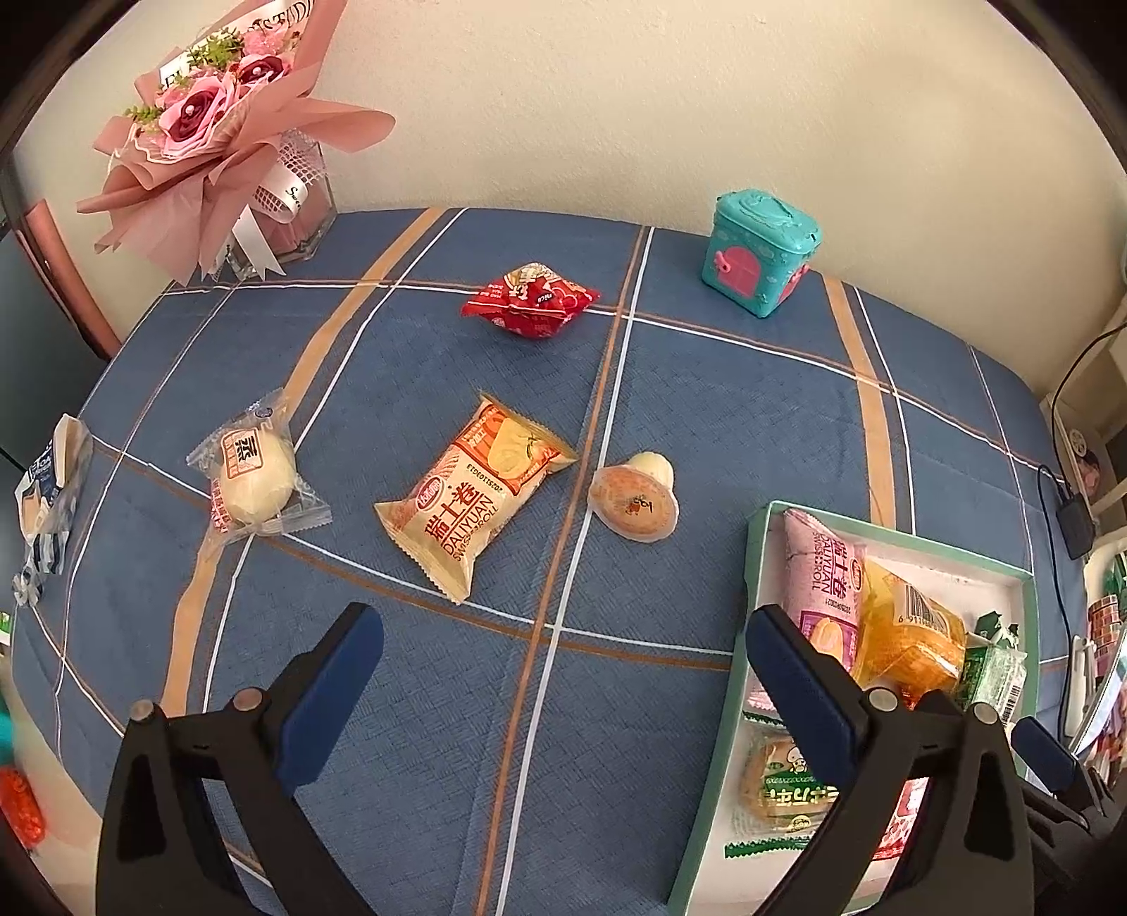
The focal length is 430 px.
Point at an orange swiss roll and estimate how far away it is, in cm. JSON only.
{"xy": [468, 494], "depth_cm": 20.3}
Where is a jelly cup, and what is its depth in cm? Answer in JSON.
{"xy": [633, 497], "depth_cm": 21.3}
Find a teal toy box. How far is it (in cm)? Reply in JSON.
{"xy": [760, 254], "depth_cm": 26.9}
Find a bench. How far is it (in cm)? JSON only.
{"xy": [437, 740], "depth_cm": 17.9}
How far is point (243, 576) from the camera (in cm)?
21.0
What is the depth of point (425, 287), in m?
0.319
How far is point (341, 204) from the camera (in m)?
0.417
